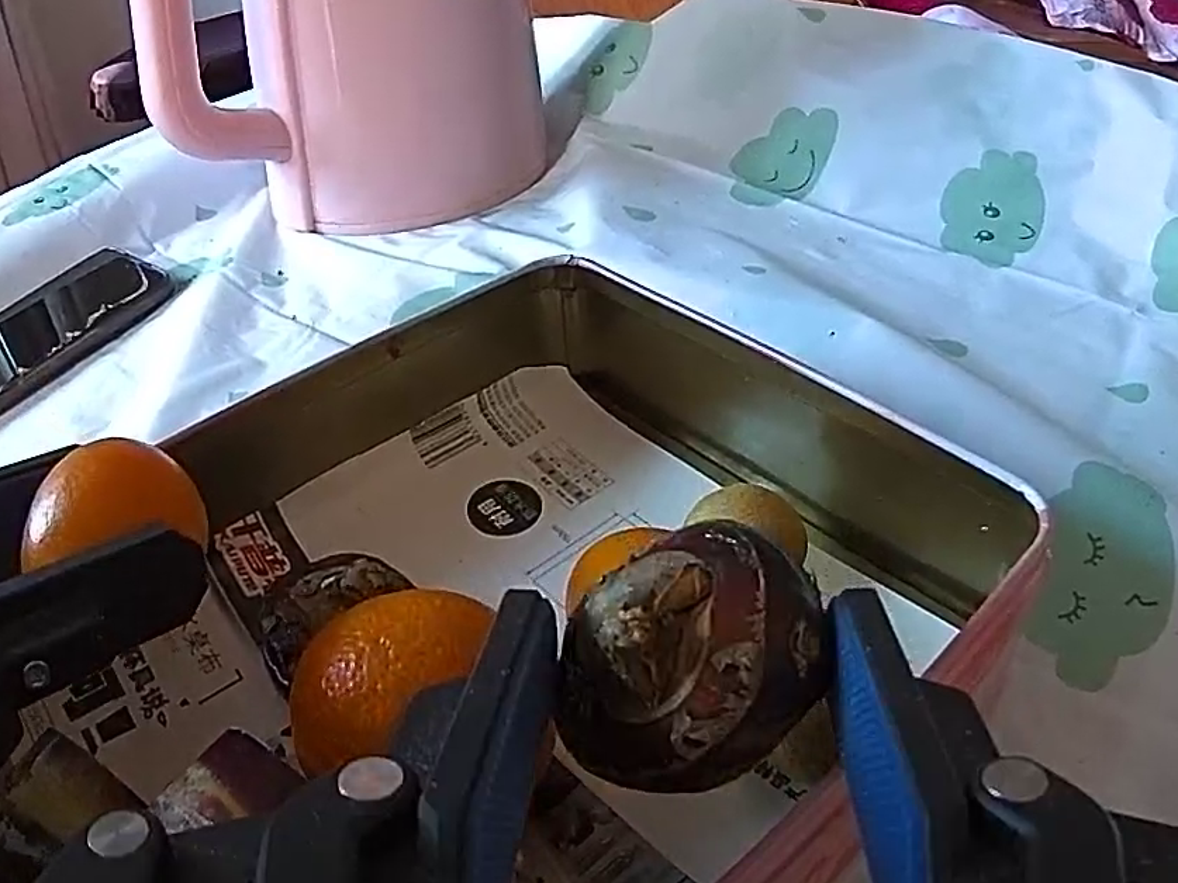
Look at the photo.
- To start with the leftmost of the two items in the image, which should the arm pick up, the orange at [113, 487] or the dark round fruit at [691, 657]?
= the orange
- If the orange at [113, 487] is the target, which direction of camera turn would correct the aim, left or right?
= left
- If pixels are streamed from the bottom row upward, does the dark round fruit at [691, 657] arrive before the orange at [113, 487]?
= yes
